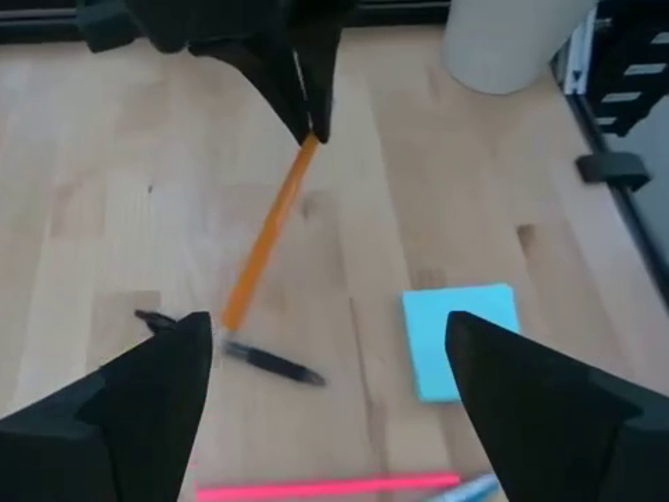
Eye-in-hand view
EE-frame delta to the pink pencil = right 3.2 inches, down 6.6 inches, forward 4.5 inches
